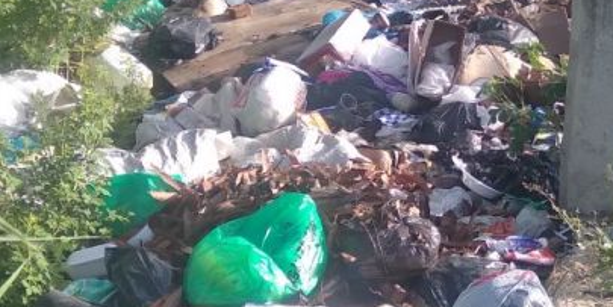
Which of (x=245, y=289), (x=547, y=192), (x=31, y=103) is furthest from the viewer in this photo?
(x=31, y=103)

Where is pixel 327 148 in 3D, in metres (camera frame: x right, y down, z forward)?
(0.08, -0.02, 4.25)

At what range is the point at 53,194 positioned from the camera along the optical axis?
3.44 metres

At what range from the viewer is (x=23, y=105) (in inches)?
183

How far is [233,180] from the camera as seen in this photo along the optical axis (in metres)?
3.76

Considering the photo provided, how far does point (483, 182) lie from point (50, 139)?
1465 mm

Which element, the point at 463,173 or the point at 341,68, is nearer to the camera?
the point at 463,173

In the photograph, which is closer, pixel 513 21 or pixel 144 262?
pixel 144 262

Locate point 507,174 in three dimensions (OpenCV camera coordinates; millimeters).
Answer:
(714, 77, 3939)

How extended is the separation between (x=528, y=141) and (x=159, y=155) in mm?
1373

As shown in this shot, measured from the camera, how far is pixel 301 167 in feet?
12.5

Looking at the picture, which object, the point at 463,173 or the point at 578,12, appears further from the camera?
the point at 463,173

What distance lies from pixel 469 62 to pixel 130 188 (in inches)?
65.5

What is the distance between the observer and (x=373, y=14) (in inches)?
230

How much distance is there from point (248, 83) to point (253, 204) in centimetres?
132

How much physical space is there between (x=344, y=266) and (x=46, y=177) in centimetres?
92

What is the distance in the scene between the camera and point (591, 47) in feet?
11.0

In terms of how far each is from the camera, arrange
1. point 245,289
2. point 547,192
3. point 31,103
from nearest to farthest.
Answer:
point 245,289 → point 547,192 → point 31,103

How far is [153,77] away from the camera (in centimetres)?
549

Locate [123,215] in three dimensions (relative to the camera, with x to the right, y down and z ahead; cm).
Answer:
(-57, 19, 367)

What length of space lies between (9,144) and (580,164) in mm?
1915

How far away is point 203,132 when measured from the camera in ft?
14.7

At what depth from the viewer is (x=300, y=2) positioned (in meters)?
6.36
